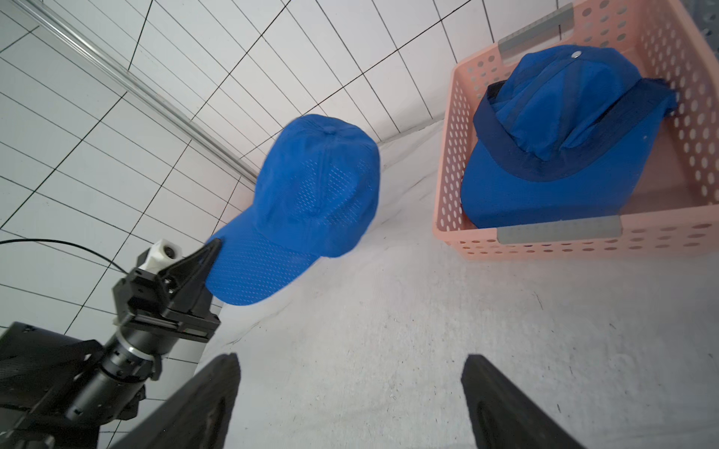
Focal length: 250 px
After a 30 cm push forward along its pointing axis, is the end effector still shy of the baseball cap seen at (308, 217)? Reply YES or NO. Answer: NO.
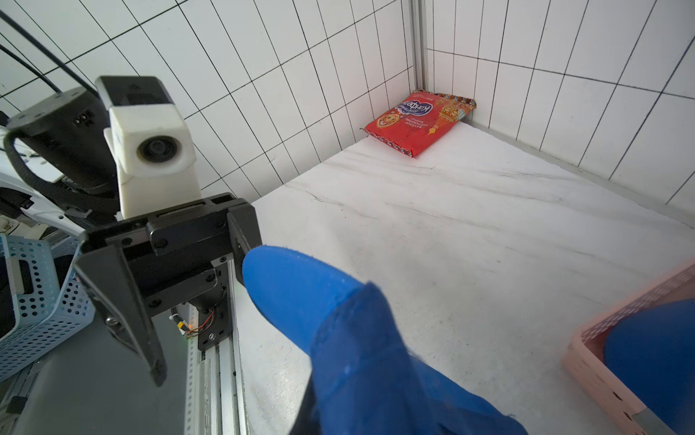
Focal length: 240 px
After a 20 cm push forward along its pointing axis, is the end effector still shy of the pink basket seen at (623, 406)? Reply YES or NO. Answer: NO.
